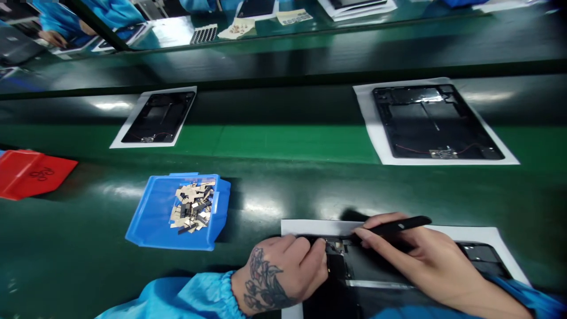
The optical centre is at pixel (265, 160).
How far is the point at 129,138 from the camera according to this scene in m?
0.39

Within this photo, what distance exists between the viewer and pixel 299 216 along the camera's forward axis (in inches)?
9.21

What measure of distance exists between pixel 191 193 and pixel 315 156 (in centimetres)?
26.2

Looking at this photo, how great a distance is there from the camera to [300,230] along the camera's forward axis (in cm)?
22.2

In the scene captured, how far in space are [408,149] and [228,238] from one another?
15.13 inches

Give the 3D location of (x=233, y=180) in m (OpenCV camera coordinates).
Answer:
(-0.064, 0.054, 0.281)

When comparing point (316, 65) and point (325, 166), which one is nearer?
point (325, 166)

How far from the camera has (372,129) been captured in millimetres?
292

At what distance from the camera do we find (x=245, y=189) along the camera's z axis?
269 millimetres

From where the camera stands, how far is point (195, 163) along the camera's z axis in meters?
0.31

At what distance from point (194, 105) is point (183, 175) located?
1.140 ft

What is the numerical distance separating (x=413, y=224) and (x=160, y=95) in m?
0.68

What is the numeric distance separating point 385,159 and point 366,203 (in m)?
0.11

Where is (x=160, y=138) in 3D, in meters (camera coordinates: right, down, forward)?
(-0.276, -0.078, 0.372)

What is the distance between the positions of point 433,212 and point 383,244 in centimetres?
13.0

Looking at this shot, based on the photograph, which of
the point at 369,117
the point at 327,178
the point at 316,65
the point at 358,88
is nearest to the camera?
the point at 327,178

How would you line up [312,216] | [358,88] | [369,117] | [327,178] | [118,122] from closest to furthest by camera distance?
[312,216], [327,178], [369,117], [358,88], [118,122]

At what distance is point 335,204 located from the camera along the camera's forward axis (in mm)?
232

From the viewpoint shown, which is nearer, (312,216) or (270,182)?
(312,216)

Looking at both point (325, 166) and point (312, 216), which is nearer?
point (312, 216)

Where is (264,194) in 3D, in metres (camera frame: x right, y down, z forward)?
(-0.001, 0.082, 0.258)

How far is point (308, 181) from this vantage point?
25.7cm

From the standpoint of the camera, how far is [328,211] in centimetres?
23.0
